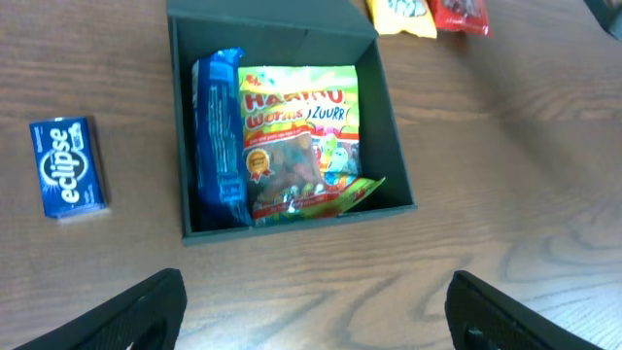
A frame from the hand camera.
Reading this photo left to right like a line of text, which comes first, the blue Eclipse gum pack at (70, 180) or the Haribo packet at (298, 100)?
the blue Eclipse gum pack

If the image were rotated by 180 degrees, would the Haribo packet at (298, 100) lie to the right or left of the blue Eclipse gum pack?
left

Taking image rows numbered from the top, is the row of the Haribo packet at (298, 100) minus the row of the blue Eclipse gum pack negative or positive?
negative

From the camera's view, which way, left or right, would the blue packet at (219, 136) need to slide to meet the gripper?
right

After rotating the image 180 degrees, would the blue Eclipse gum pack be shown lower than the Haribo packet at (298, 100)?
no

